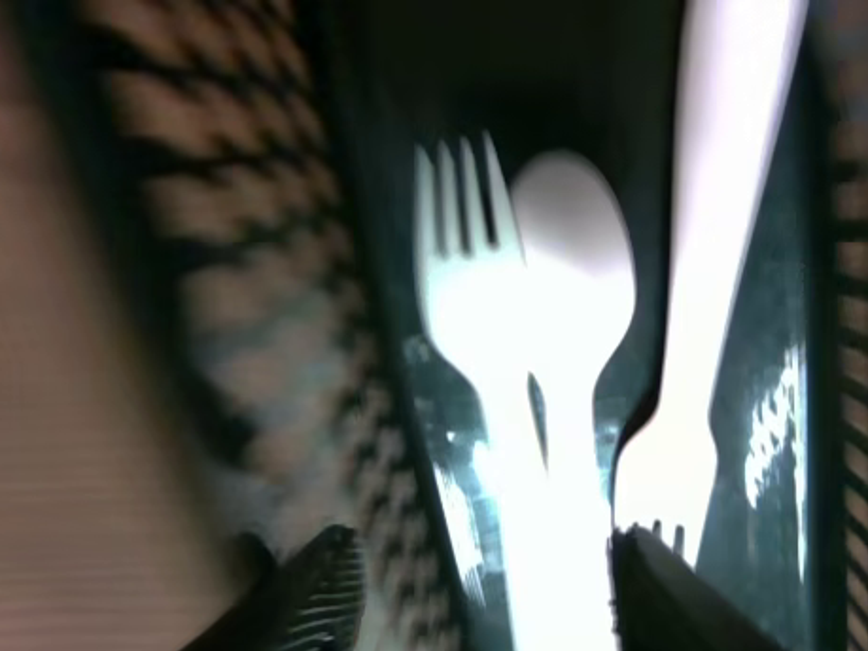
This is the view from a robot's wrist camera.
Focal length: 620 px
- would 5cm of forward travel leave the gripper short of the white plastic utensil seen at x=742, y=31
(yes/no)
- yes
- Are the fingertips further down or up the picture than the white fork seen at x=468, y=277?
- down
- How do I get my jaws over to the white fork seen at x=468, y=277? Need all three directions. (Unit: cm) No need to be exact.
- left: 0cm, up: 2cm, forward: 8cm
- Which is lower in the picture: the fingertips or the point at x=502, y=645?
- the point at x=502, y=645
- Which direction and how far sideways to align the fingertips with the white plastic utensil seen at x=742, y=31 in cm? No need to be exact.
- right: 6cm
